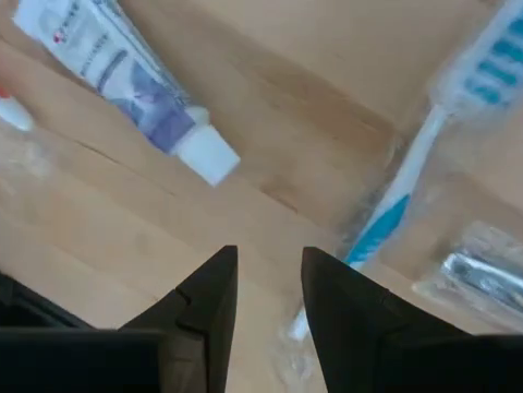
**How much more forward travel do the fingers need to be level with the light-blue toothbrush?**
0.006m.

**Where's the light-blue toothbrush relative to the claw, left or right?**
Right.

